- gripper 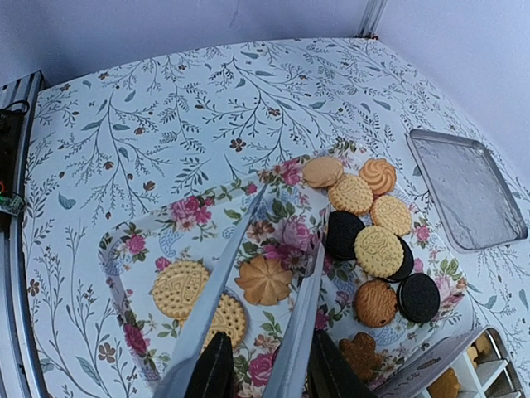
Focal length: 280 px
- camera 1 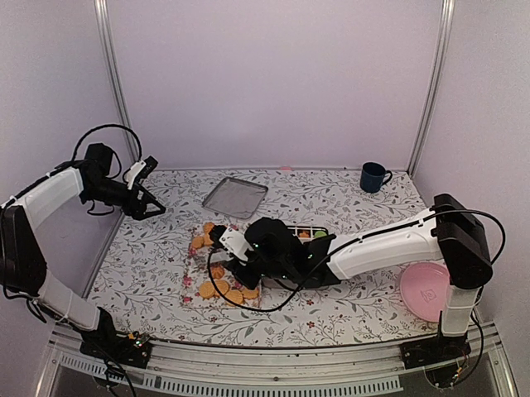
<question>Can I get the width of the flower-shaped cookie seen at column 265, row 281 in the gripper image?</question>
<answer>about 41 millimetres</answer>
